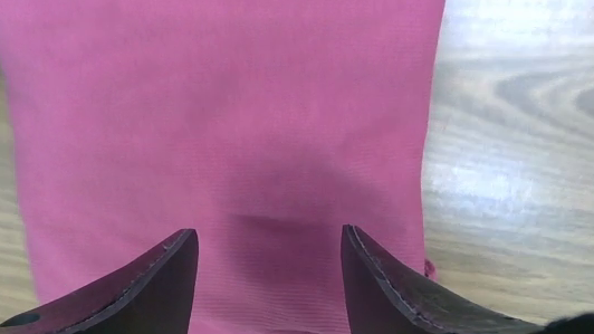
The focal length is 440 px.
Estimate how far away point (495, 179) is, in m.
0.178
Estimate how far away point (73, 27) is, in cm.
15.6
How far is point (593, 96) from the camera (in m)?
0.164
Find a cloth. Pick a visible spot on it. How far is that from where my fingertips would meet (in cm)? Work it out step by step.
Where the fingertips would meet: pixel (268, 239), depth ~ 14.9 cm
Cloth: pixel (218, 73), depth ~ 15.9 cm
Forward = object depth - fingertip depth = 15.9 - 14.9 = 1.0 cm
Right of the fingertips ~ -1.8 cm
Down from the fingertips ~ -5.8 cm
Straight-line distance = sqrt(forward**2 + right**2 + down**2) = sqrt(1.0**2 + (-1.8)**2 + (-5.8)**2) = 6.2 cm
